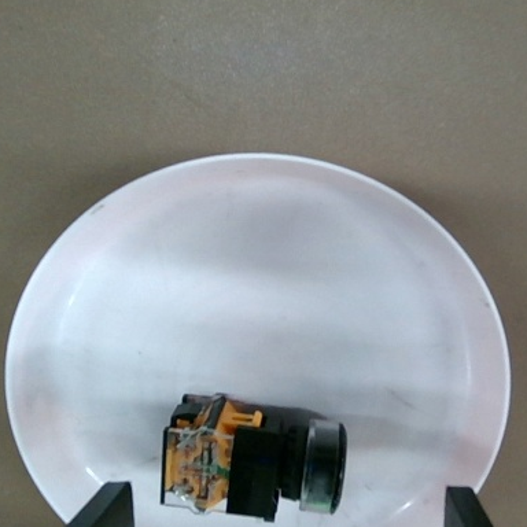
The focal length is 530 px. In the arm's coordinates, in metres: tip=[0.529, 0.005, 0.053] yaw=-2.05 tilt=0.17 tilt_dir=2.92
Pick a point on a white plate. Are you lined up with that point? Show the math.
White plate: at (268, 279)
Where the gripper would land: (294, 436)
Gap right in the image ≈ -0.008 m
Gap up in the image ≈ 0.057 m
Image right, in the arm's axes = (cos(yaw), sin(yaw)) = (cos(-2.05), sin(-2.05)) = (-0.461, -0.887)
Image up, in the arm's axes = (-sin(yaw), cos(yaw)) = (0.887, -0.461)
Move = gap right × image right + gap up × image up = -0.008 × (-0.461, -0.887) + 0.057 × (0.887, -0.461) = (0.054, -0.019) m
New position = tip + move = (0.529, 0.005) + (0.054, -0.019) = (0.583, -0.014) m
Distance to move = √(0.054² + (-0.019)²) = 0.057 m
Lined up (within 0.02 m)? 0.057 ≥ 0.02, so no
